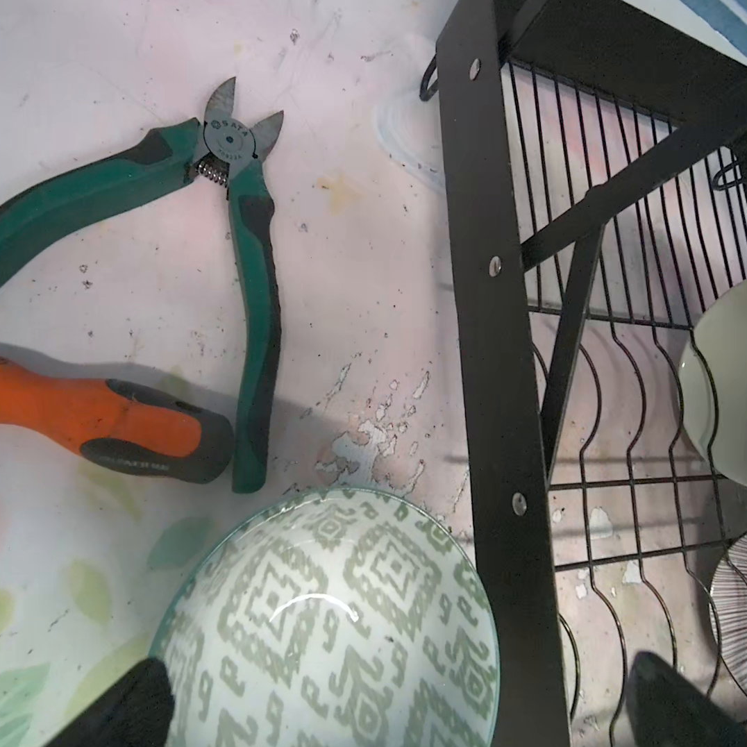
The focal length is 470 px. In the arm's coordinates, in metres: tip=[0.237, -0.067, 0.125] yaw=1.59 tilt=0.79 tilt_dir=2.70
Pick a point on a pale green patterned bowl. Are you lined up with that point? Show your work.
Pale green patterned bowl: at (329, 643)
Spot straight below the gripper: (278, 598)
Gap right in the image ≈ 0.023 m
Gap up in the image ≈ -0.018 m
Image right, in the arm's axes = (cos(yaw), sin(yaw)) = (cos(1.59), sin(1.59)) = (-0.019, 1.000)
Image up, in the arm's axes = (-sin(yaw), cos(yaw)) = (-1.000, -0.019)
Move = gap right × image right + gap up × image up = 0.023 × (-0.019, 1.000) + (-0.018) × (-1.000, -0.019) = (0.018, 0.023) m
Target = tip + move = (0.237, -0.067) + (0.018, 0.023) = (0.255, -0.044) m
Distance to move = √(0.018² + 0.023²) = 0.029 m
Lined up (within 0.02 m)? 0.029 ≥ 0.02, so no
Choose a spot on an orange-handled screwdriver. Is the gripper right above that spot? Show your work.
Orange-handled screwdriver: at (70, 412)
Spot straight below the gripper: (278, 598)
Gap right in the image ≈ -0.077 m
Gap up in the image ≈ 0.062 m
Image right, in the arm's axes = (cos(yaw), sin(yaw)) = (cos(1.59), sin(1.59)) = (-0.019, 1.000)
Image up, in the arm's axes = (-sin(yaw), cos(yaw)) = (-1.000, -0.019)
Move = gap right × image right + gap up × image up = -0.077 × (-0.019, 1.000) + 0.062 × (-1.000, -0.019) = (-0.061, -0.078) m
Target = tip + move = (0.237, -0.067) + (-0.061, -0.078) = (0.176, -0.145) m
Distance to move = √((-0.061)² + (-0.078)²) = 0.099 m
Lined up (within 0.02 m)? 0.099 ≥ 0.02, so no
